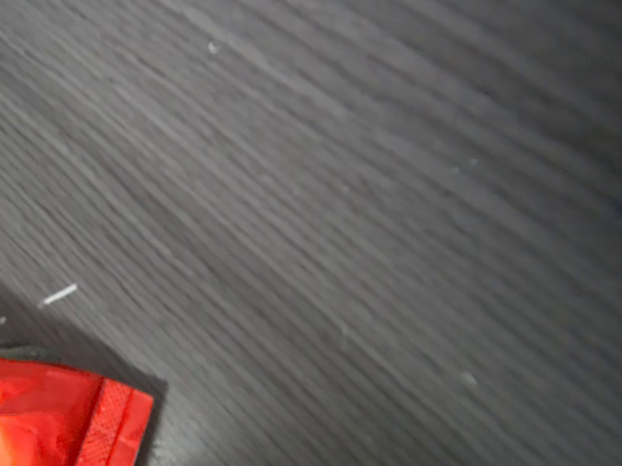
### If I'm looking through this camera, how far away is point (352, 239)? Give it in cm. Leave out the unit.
8.9

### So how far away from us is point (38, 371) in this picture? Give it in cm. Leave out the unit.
7.7

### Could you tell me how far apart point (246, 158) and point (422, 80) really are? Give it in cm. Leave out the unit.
3.0

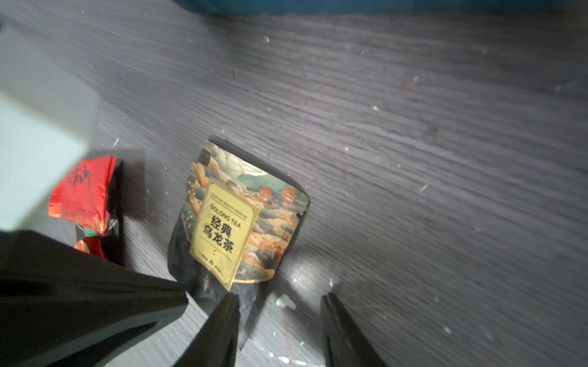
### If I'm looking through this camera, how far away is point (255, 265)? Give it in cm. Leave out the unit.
10.8

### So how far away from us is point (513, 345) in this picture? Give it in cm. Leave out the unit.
6.9

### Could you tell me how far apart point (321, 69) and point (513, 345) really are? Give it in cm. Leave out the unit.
12.0

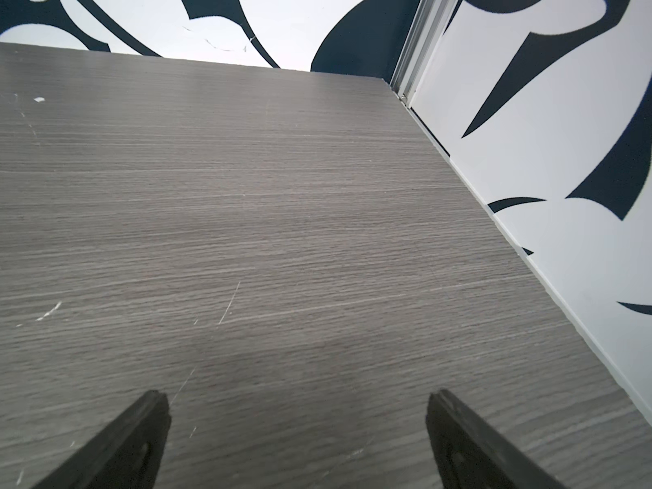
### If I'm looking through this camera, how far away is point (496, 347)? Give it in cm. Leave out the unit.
19.0

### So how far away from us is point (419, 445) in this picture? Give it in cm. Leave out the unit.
14.1

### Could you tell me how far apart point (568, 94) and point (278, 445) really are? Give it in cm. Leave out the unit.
36.6

